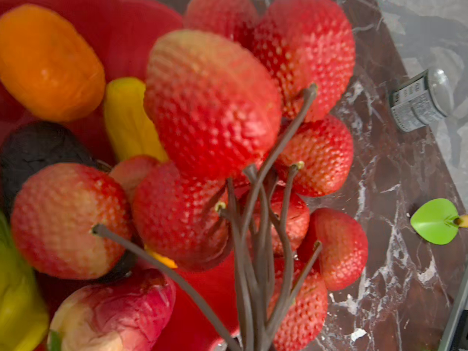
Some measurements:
Can the hand, opened 90 mm, get around the oblong fruit at x=212, y=99? Write 1 for yes and 0 for no.
1

Please give distance of the yellow fruit at x=131, y=129 from the oblong fruit at x=212, y=99. Report lengths in millimetres. A rough figure will do. Just the number.
111

Tell me which of the yellow fruit at x=131, y=129 and the oblong fruit at x=212, y=99 is more distant from the lens.
yellow fruit

